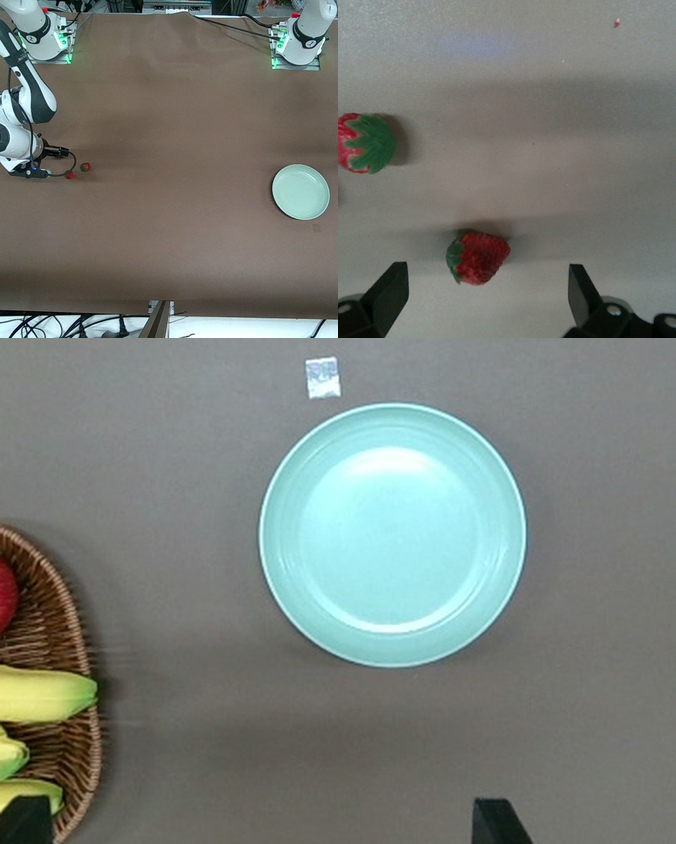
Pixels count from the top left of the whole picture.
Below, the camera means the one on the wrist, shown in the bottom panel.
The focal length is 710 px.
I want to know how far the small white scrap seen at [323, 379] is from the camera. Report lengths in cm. About 53.3 cm
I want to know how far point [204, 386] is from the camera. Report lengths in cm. About 53.1 cm
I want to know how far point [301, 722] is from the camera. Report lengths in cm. About 57.0 cm
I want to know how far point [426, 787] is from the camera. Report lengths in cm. About 58.0 cm
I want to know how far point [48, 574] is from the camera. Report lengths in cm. About 51.0 cm
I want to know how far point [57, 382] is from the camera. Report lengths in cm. About 52.7 cm
